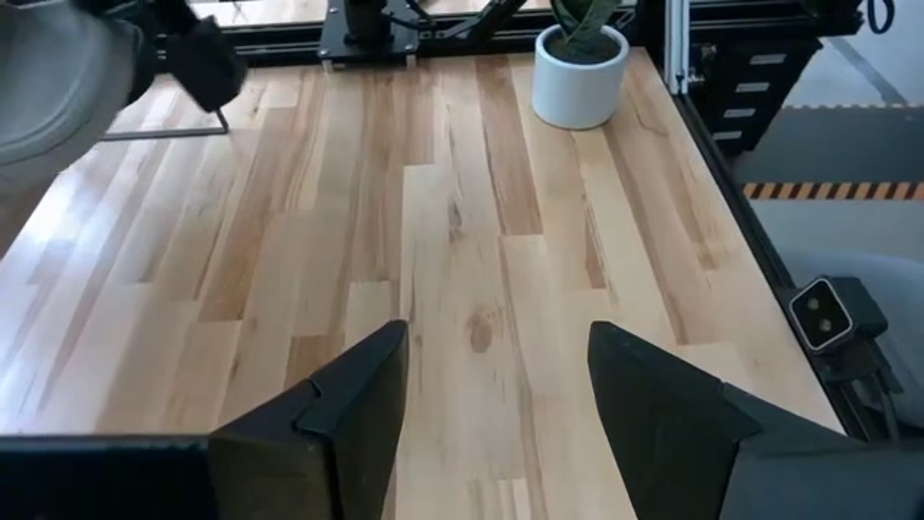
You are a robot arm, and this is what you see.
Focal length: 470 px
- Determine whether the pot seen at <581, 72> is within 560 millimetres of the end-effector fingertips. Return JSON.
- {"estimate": true}
